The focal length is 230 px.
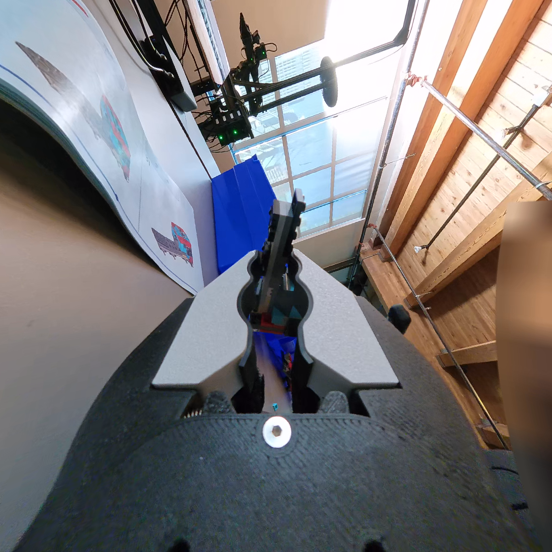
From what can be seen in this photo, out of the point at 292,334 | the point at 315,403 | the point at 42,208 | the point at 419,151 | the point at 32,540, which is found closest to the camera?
the point at 32,540

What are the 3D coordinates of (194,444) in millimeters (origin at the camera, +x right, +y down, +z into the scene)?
(-17, 35, 49)

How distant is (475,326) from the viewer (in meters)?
3.636

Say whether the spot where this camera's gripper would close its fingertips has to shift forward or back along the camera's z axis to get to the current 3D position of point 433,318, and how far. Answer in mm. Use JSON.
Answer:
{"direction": "forward", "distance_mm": 4469}

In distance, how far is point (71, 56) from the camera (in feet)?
0.345

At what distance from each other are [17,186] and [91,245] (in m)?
0.031

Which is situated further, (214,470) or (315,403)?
(315,403)

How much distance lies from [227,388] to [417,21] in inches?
129.14

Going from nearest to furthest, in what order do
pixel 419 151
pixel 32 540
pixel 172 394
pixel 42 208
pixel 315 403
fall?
pixel 32 540 < pixel 172 394 < pixel 42 208 < pixel 315 403 < pixel 419 151

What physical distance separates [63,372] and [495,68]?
3551mm

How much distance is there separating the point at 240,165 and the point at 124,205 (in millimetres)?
378

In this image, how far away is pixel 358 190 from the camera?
417.0cm

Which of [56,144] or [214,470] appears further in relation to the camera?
[56,144]

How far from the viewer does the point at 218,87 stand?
1.163 meters

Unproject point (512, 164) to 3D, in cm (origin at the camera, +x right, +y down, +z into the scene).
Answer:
(188.9, -89.6, 185.3)

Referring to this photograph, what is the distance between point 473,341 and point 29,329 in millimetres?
5091

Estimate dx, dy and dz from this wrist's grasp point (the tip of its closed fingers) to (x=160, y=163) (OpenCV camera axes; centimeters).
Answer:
(-11.4, -9.5, 7.5)

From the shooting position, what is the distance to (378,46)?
4.451 ft

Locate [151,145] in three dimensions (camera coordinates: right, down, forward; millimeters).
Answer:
(-119, -125, 221)

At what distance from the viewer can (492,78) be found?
7.366 ft

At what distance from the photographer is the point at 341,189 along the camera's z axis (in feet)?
13.262

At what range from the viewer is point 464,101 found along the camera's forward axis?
2.360 m

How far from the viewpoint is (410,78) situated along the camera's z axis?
244.3cm

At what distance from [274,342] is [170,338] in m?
0.422

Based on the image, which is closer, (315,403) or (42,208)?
(42,208)

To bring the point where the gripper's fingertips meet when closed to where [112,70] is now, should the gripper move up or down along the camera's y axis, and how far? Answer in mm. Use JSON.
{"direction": "up", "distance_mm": 113}

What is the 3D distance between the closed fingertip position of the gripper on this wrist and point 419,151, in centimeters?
430.0
